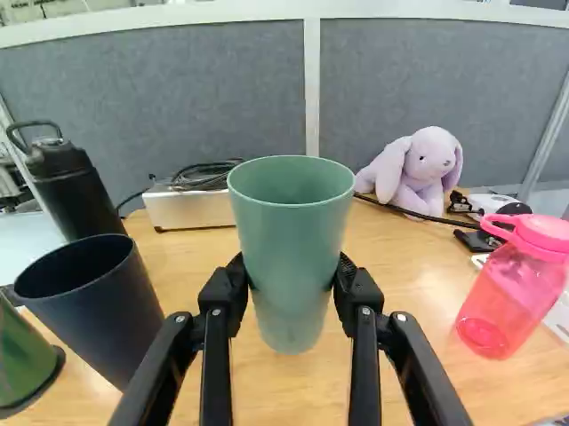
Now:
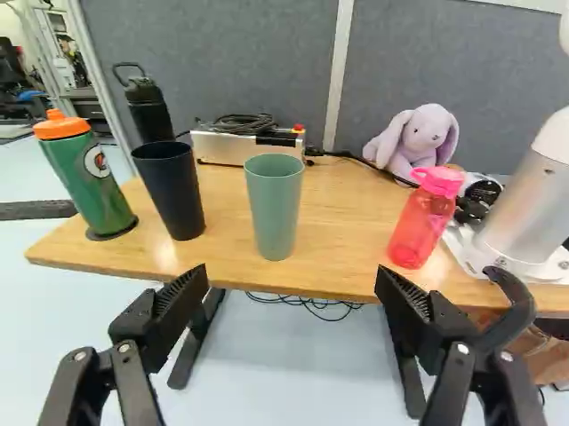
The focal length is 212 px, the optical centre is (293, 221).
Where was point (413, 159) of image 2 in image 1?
[418, 188]
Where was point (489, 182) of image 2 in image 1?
[517, 204]
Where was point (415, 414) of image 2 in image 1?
out of view
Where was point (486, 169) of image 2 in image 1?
[477, 182]
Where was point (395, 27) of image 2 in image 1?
[367, 53]
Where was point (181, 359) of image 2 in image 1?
out of view
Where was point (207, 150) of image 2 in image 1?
[168, 215]
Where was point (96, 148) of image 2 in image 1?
out of view
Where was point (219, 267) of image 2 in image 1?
out of view
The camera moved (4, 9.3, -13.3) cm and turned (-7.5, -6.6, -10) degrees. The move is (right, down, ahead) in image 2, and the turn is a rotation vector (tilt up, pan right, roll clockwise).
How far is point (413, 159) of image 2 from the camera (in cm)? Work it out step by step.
In image 1: (418, 188)
Lens distortion: small
Without the rotation = (418, 188) rotated by (7.5, 6.6, 10) degrees = (464, 182)
Shift in x = 464 - 413 = 51 px
Pixels from centre = 464 - 293 = 171 px
Depth = (focal length * move right - pixels from centre * move ahead) / shift = (212 * 4 - 171 * (-13.3)) / 51 = (848 - (-2274.3)) / 51 = 3122.3 / 51 = 61.2 cm
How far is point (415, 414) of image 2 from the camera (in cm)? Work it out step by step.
In image 1: out of view, so can't triangulate
Depth by eye ≈ 70.2 cm
